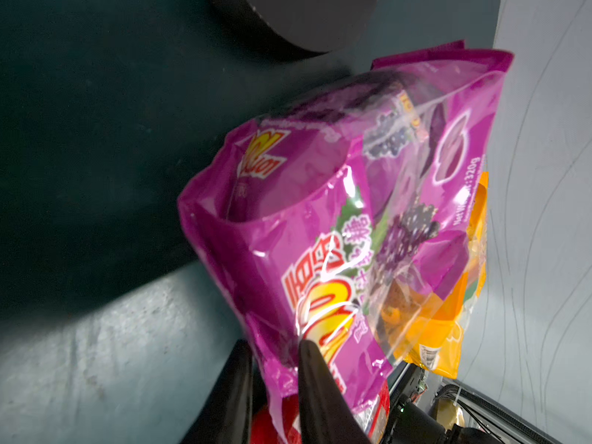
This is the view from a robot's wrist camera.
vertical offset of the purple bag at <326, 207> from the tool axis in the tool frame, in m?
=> You'd move 0.056 m up.
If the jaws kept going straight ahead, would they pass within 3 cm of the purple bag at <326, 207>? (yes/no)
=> no
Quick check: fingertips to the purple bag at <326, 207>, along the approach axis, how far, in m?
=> Around 0.006 m to go.
